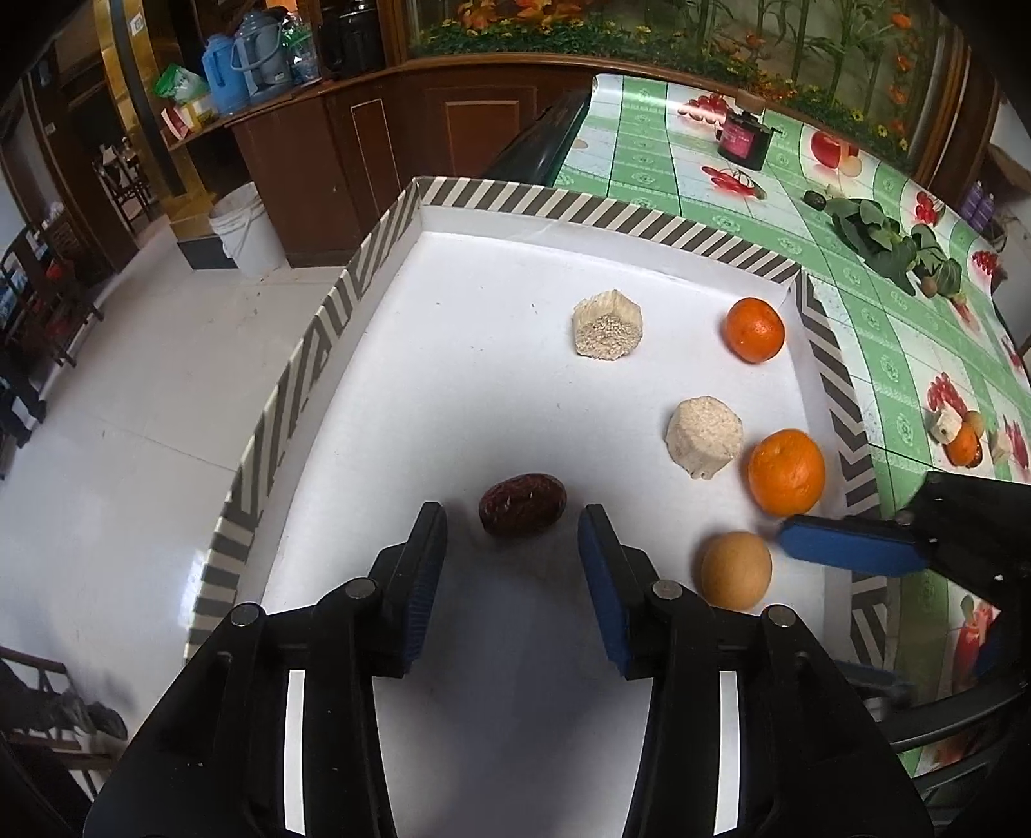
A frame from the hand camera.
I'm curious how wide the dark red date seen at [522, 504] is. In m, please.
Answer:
0.020 meters
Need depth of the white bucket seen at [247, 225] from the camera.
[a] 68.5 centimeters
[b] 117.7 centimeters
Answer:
b
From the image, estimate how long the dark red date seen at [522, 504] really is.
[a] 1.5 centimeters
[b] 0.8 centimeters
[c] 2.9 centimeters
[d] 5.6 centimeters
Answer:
c
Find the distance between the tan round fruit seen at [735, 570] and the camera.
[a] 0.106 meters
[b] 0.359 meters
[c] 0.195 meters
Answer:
a
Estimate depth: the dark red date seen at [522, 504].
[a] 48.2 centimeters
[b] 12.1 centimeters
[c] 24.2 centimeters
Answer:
b
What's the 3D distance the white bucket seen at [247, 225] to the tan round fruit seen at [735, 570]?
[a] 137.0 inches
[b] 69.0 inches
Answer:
b
